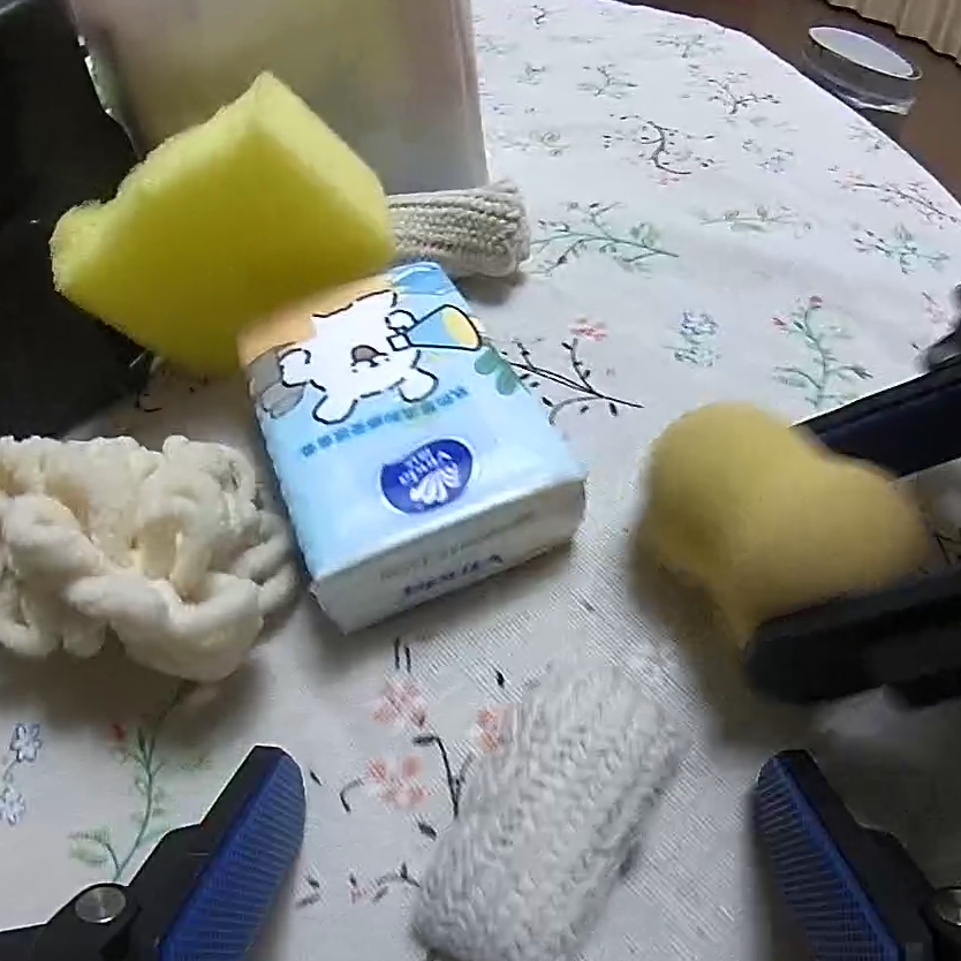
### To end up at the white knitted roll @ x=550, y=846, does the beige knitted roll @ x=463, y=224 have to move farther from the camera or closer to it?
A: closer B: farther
A

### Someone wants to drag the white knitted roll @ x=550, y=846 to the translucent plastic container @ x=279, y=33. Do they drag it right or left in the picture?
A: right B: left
B

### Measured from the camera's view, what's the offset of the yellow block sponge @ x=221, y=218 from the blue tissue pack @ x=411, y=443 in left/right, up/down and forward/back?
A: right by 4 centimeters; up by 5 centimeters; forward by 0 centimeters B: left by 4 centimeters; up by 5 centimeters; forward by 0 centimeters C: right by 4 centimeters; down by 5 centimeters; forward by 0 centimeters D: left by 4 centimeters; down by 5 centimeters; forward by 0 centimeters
B

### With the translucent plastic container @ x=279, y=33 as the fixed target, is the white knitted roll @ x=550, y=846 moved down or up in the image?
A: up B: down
A

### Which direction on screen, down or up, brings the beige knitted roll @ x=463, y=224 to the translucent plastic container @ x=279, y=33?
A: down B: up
B

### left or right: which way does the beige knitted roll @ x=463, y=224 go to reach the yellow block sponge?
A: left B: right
A

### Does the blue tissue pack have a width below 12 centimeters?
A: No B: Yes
B

